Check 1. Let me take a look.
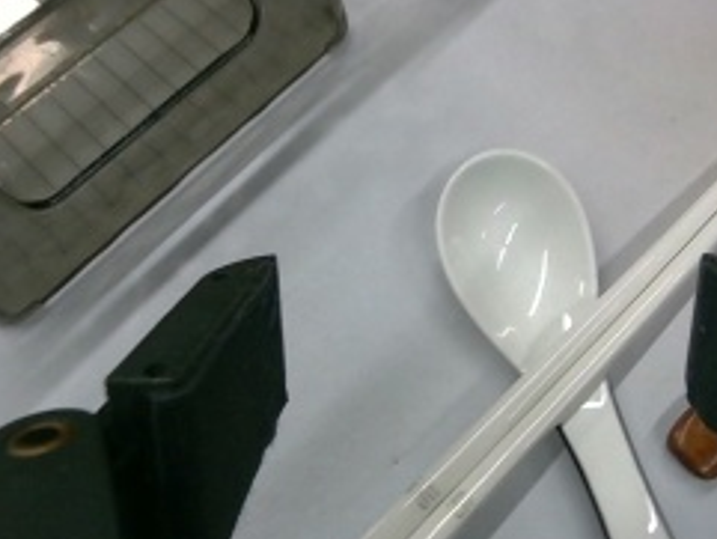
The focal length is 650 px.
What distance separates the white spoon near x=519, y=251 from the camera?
7.0 inches
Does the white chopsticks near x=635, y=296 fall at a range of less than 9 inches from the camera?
yes
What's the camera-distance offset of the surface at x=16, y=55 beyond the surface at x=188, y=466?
3.1 inches
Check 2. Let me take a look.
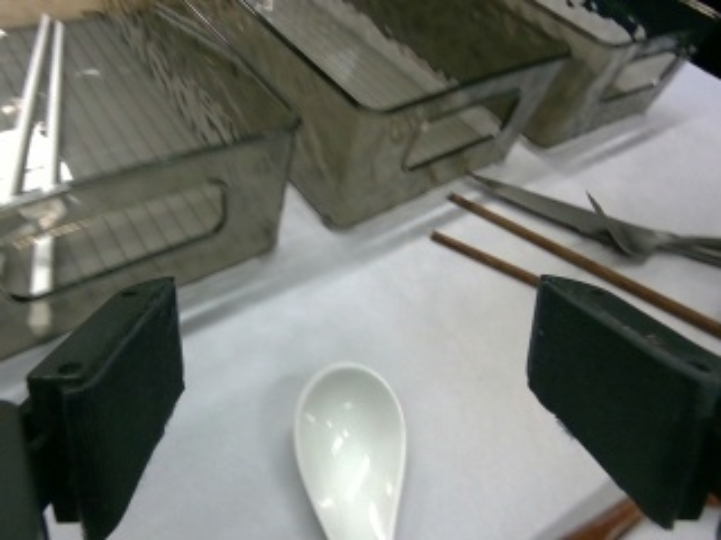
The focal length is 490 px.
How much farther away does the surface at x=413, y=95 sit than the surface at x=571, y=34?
2.3 inches
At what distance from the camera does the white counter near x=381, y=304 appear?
9.4 inches
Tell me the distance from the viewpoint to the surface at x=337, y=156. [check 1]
8.3 inches
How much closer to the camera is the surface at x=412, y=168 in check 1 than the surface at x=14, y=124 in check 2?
1.9 inches
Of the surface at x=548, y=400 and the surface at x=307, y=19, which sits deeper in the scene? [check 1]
the surface at x=307, y=19
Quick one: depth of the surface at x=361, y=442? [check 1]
7.0 inches
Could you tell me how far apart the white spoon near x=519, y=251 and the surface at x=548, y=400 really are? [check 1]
1.6 inches
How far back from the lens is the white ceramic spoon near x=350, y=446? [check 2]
7.1 inches
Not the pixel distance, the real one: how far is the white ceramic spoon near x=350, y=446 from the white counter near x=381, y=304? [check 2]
3.0 inches
